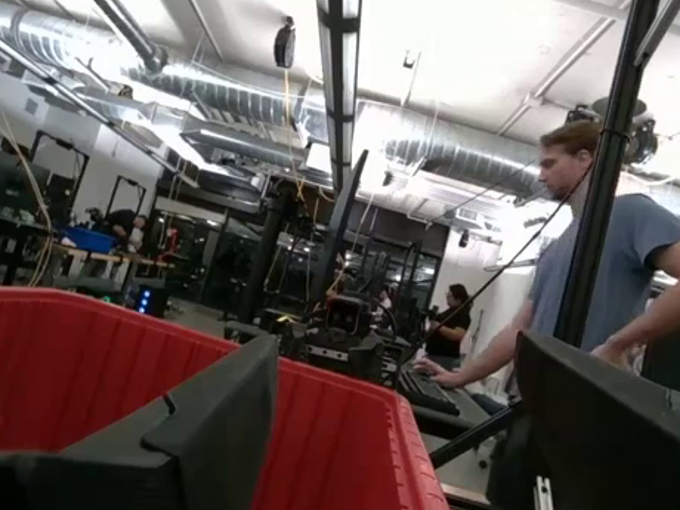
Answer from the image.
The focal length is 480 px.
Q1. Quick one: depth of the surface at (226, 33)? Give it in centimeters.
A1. Somewhere near 468.3 cm.

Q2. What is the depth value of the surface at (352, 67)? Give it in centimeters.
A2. About 282.0 cm from the camera.

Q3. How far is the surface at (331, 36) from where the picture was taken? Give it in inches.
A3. 97.9 in.

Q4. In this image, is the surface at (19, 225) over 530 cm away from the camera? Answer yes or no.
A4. no

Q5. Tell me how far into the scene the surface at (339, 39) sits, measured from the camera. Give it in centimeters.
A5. Looks like 248.7 cm.

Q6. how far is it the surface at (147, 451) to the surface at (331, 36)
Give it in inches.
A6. Approximately 105.9 in.

